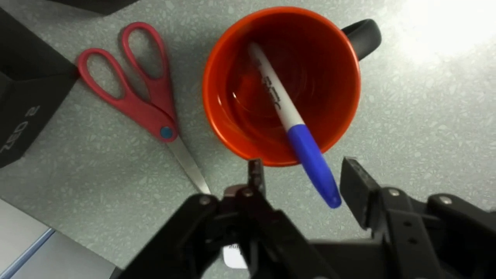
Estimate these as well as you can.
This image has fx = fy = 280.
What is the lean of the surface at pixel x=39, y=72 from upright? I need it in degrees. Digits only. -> 1
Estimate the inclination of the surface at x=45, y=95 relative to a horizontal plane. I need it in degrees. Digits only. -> 89
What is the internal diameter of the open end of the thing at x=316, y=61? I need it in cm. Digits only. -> 7.8
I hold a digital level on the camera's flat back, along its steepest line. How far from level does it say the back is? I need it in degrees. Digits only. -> 17
